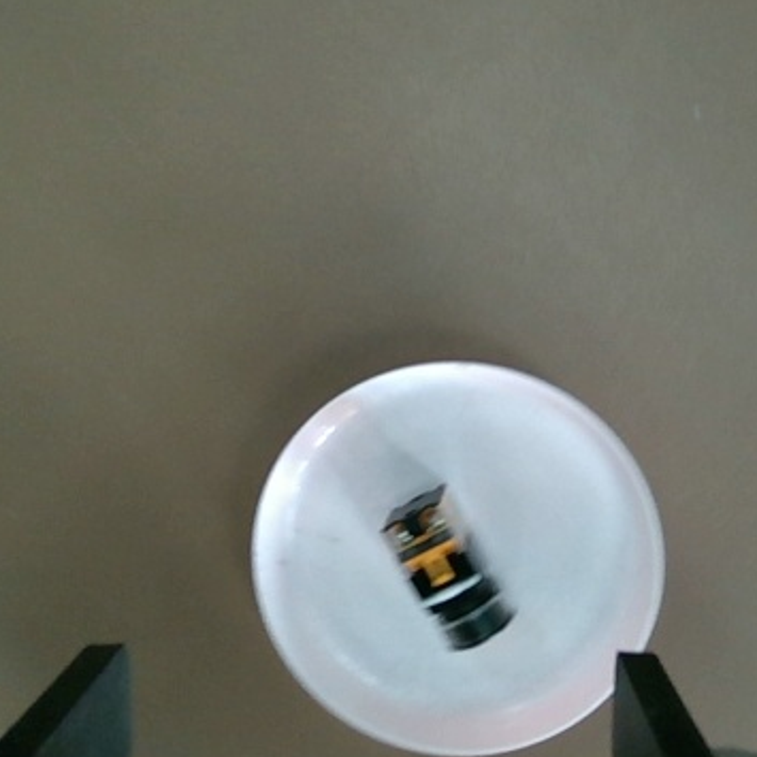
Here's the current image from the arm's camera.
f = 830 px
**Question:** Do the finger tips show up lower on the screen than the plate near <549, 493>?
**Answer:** Yes.

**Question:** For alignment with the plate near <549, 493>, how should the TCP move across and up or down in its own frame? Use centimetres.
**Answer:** 6.5 cm to the right / 2.1 cm down.

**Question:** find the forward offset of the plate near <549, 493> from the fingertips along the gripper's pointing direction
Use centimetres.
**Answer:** 21.2 cm.

